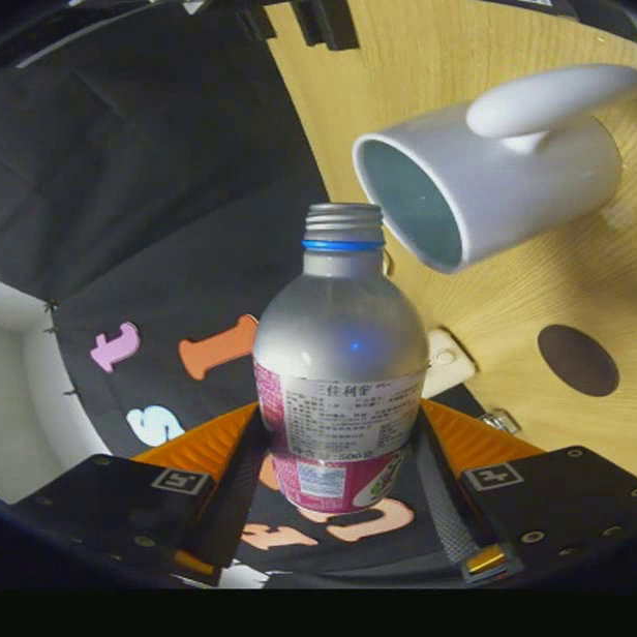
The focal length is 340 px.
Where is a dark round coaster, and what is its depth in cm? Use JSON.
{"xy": [578, 360], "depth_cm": 20.9}
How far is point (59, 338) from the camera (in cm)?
101.5
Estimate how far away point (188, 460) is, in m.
0.09
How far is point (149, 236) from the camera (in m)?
0.95
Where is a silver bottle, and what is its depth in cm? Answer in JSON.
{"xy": [339, 357], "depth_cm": 9.8}
